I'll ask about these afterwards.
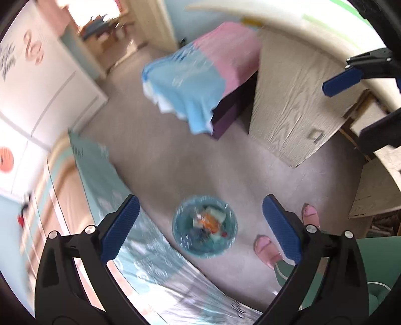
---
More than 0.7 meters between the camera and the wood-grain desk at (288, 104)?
nope
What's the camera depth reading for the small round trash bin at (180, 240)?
I'd estimate 0.528 meters.
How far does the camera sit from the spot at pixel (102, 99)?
About 1.277 meters from the camera.
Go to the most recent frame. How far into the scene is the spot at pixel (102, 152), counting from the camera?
Roughly 0.844 meters from the viewpoint.
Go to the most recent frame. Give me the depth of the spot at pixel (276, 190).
About 0.768 meters.
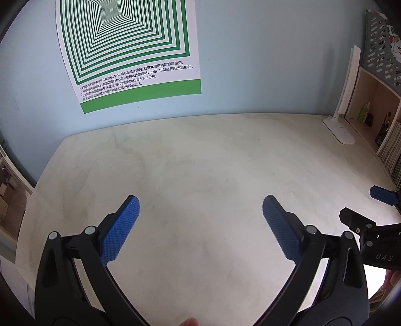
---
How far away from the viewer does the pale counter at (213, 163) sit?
It's roughly 0.357 meters from the lens.
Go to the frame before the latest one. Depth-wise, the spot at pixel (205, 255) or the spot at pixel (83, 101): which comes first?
The spot at pixel (205, 255) sits closer.
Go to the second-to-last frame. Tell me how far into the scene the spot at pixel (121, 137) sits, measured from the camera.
Looks like 1.083 meters.
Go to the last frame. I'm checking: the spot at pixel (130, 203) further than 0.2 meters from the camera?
nope
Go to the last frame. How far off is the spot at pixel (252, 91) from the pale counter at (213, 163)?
The distance is about 0.290 meters.
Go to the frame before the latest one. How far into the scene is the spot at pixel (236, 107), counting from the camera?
The spot at pixel (236, 107) sits about 0.827 meters away.
